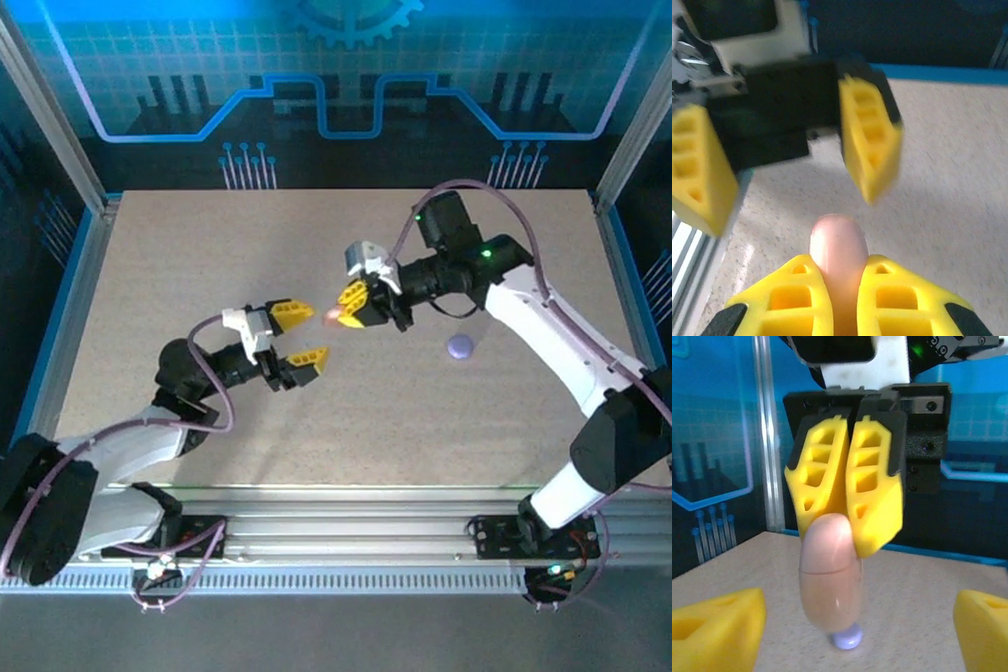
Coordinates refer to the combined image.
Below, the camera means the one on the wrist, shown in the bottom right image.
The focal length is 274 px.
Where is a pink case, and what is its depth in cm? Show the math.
Location: (831, 581)
Endpoints: (830, 513), (830, 633)
Apparent size = 633 - 513 = 120 px
Real size ≈ 4.7 cm
Depth = focal length × real size / apparent size = 274 × 4.7 / 120 = 10.7 cm
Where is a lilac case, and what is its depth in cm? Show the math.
Location: (846, 638)
Endpoints: (834, 645), (861, 632)
Apparent size = √((861 - 834)² + (645 - 632)²) = 30 px
Real size ≈ 4.5 cm
Depth = focal length × real size / apparent size = 274 × 4.5 / 30 = 41.1 cm
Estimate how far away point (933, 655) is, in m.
0.40
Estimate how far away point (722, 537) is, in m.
0.74
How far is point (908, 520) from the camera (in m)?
0.77
